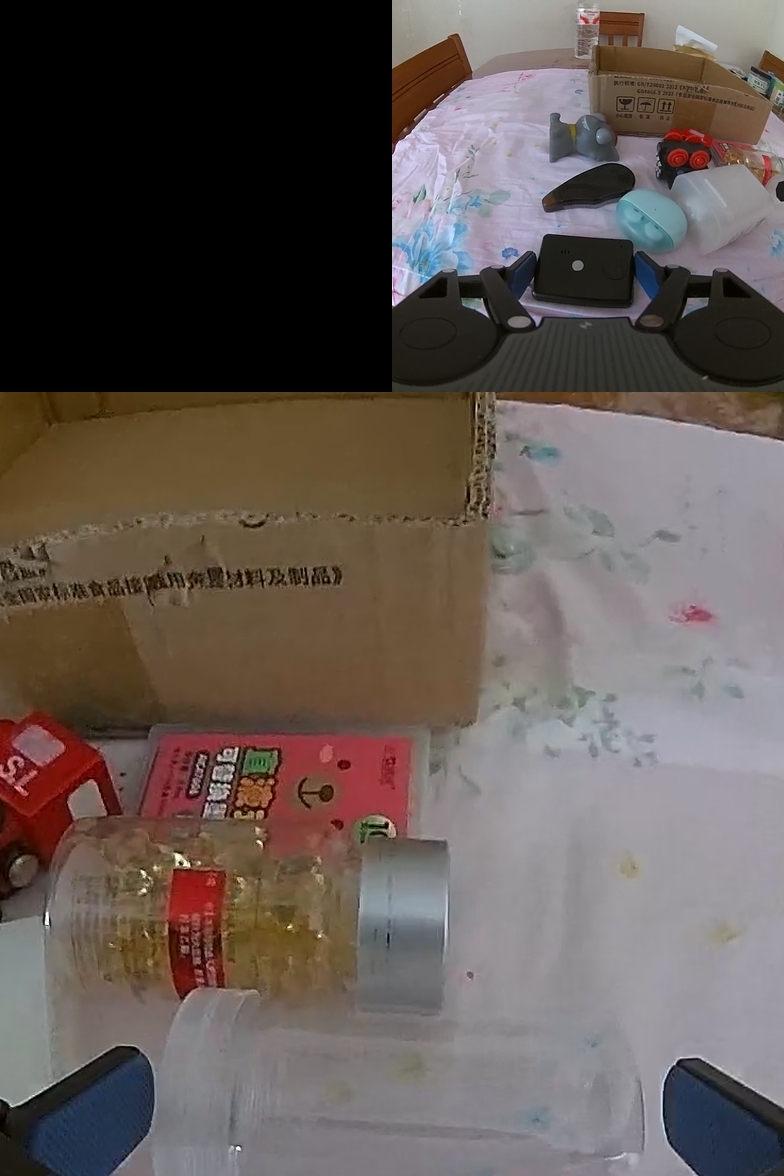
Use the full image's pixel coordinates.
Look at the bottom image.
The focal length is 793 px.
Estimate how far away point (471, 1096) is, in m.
0.18
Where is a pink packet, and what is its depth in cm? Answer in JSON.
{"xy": [288, 784], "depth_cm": 22.3}
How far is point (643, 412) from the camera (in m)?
0.39
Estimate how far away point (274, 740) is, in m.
0.23
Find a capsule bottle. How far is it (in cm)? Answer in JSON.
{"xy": [247, 917], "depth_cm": 16.4}
